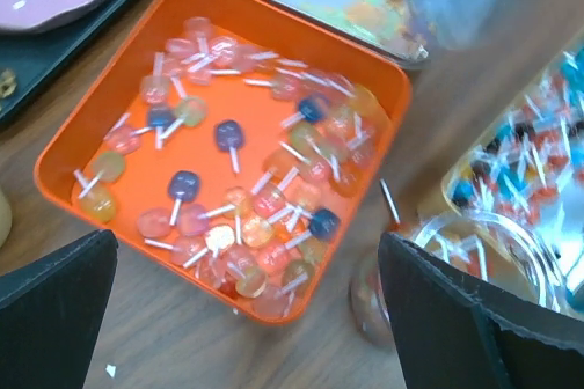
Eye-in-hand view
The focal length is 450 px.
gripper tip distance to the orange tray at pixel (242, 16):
233 mm
